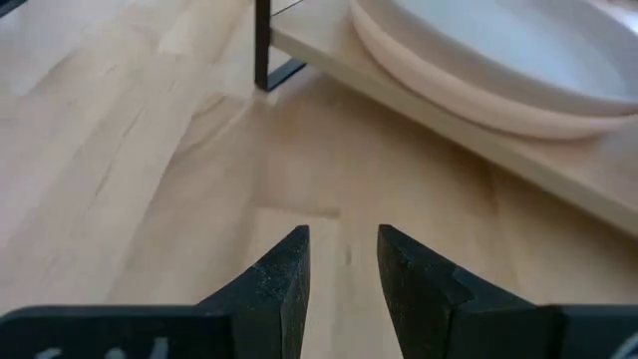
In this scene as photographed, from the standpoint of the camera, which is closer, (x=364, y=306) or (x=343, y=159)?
(x=364, y=306)

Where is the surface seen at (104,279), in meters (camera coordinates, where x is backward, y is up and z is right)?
(-0.126, -0.039, -0.084)

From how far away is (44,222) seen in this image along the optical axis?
0.14 m

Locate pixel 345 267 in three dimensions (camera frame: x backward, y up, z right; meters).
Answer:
(-0.146, -0.039, 0.013)

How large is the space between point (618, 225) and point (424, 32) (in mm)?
124

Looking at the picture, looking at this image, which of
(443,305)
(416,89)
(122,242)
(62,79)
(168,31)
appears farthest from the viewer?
(168,31)

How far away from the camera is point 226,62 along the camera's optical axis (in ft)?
0.73

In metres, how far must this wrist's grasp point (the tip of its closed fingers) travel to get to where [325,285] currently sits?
0.04

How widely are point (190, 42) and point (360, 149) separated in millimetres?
146

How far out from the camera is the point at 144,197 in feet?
0.49

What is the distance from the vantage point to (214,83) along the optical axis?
208mm

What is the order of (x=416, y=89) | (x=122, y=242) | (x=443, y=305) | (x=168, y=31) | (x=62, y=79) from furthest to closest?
(x=168, y=31) > (x=62, y=79) > (x=416, y=89) > (x=122, y=242) > (x=443, y=305)

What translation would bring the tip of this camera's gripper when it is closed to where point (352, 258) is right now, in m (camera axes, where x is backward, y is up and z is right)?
(-0.041, -0.018, 0.006)

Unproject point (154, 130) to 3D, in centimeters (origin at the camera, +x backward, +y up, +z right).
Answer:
(-17.6, 2.8, -9.0)

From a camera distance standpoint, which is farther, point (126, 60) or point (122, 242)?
point (126, 60)

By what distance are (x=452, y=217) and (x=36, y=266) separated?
0.19 m

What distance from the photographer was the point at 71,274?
125mm

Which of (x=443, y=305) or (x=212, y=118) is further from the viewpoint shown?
(x=212, y=118)

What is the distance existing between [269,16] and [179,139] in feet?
0.27

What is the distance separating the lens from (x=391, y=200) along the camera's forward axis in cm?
17.4

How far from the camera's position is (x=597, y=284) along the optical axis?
16.4 cm

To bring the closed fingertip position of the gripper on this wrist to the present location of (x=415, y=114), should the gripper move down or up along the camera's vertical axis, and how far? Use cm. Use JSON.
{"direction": "up", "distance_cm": 5.3}

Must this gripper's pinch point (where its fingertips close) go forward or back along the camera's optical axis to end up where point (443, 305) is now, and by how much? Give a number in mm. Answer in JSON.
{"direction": "back", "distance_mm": 47}

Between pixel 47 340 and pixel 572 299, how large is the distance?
20.0cm

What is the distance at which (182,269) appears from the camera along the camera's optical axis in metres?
0.13

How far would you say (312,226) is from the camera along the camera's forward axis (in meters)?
0.16

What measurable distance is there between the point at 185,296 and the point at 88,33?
20.0cm
